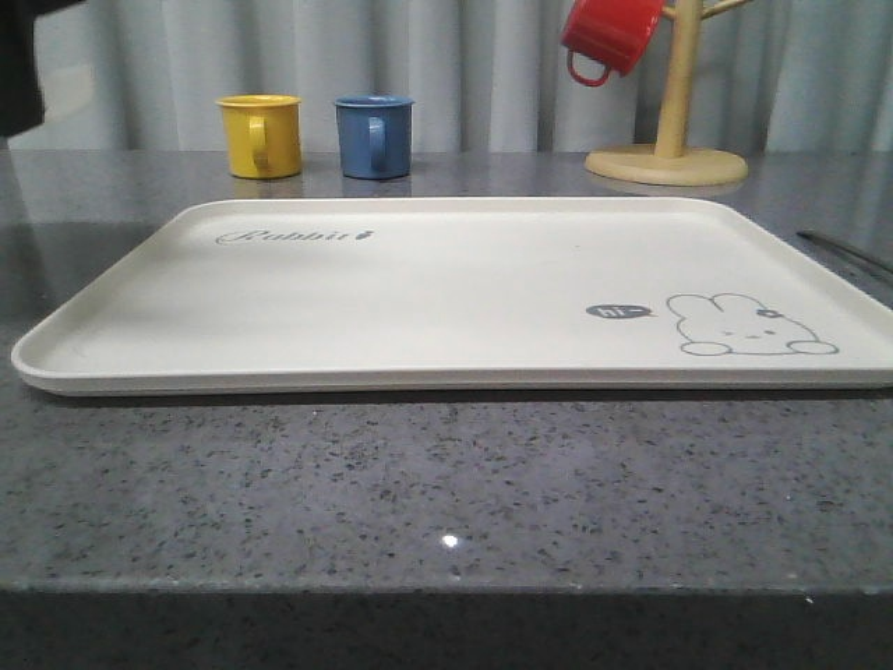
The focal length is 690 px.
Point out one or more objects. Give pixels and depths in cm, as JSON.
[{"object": "wooden mug tree stand", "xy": [667, 162], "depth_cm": 66.2}, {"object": "yellow enamel mug", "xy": [261, 131], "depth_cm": 60.0}, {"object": "red enamel mug", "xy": [614, 34], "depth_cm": 60.5}, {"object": "blue enamel mug", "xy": [373, 130], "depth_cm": 60.4}]
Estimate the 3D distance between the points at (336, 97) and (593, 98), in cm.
28.1
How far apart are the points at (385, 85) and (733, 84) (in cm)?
40.2
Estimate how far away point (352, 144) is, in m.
0.625
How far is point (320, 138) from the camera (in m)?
0.765
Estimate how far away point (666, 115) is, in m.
0.652
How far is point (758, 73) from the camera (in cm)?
79.9
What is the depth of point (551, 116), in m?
0.812
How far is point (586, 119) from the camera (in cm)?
76.3
